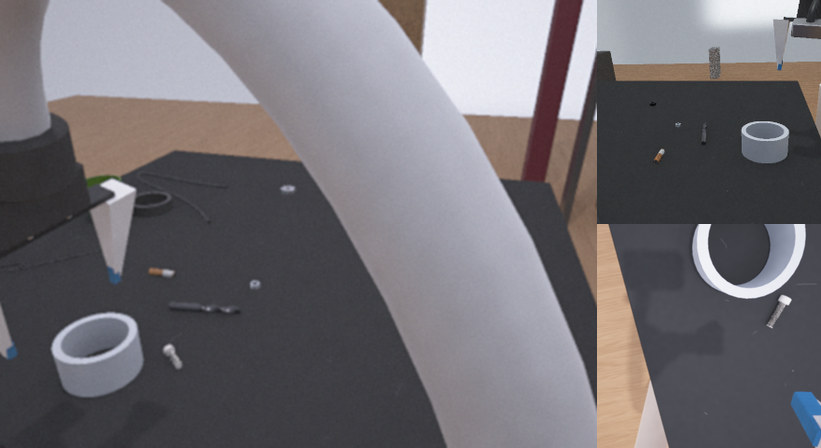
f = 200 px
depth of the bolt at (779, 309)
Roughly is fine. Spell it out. twenty-three centimetres
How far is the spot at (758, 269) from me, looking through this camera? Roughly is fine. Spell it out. twenty-three centimetres
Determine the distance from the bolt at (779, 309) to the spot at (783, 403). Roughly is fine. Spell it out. thirteen centimetres
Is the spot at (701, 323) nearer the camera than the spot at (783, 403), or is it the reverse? the spot at (701, 323)
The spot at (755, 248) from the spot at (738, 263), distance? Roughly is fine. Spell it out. two centimetres
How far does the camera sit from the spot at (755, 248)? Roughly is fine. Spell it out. twenty-two centimetres
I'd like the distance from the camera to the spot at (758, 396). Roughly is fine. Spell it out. twenty-eight centimetres
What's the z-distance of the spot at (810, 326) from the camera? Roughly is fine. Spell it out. twenty-six centimetres
